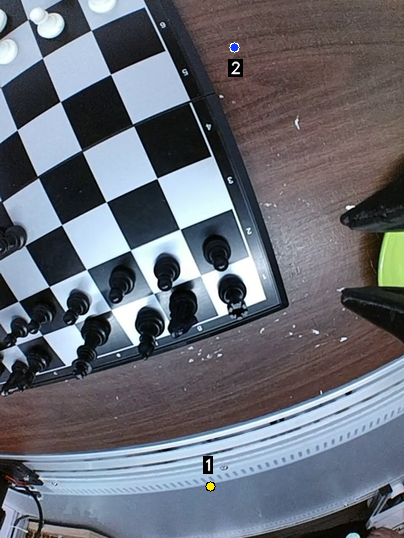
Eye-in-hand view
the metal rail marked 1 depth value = 0.32 meters
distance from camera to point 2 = 0.13 meters
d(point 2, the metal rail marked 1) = 0.48 meters
